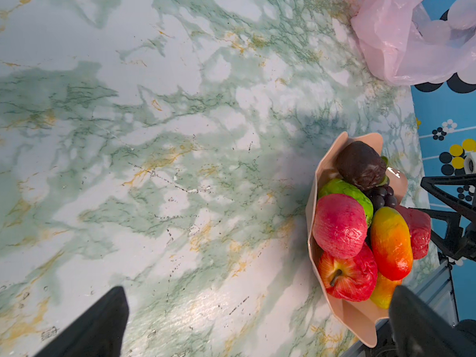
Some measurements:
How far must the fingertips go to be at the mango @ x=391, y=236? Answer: 25.5 centimetres
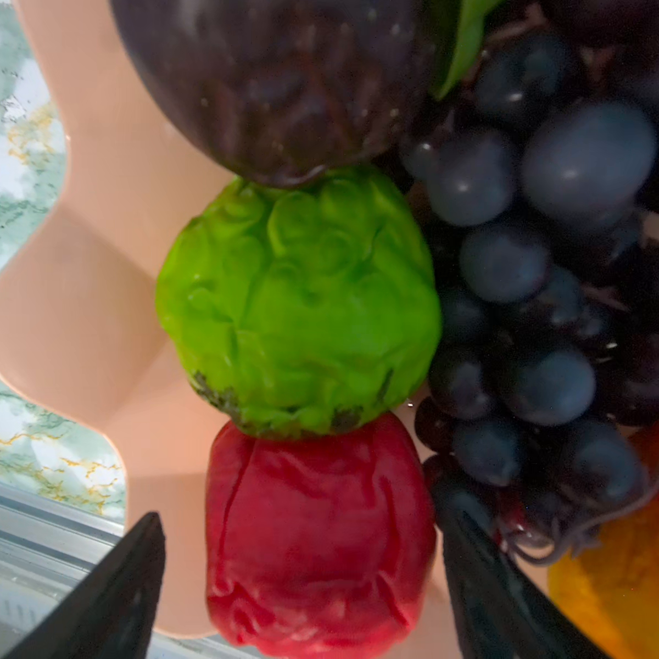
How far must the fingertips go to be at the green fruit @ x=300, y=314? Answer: 5.7 centimetres
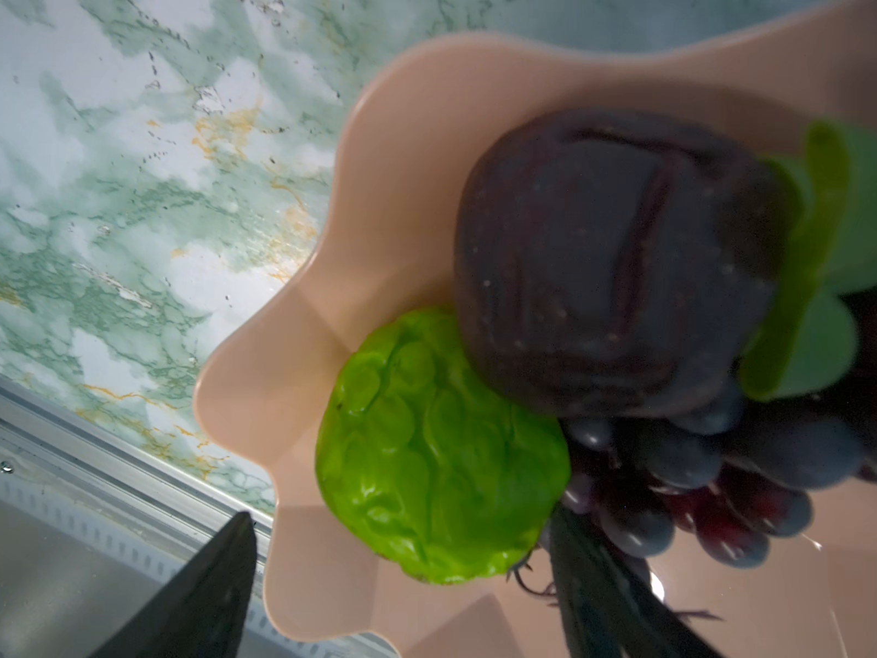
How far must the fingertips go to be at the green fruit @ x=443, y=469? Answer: 2.1 centimetres
